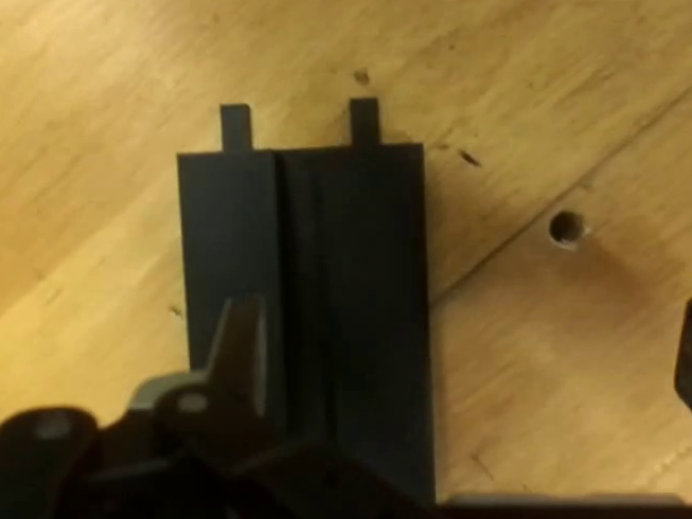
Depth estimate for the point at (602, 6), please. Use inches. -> 8.3
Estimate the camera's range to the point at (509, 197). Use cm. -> 21.6
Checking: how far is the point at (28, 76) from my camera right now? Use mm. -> 211
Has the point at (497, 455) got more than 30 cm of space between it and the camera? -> no
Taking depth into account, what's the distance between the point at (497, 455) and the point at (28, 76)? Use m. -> 0.170
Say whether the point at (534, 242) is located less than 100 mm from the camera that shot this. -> no
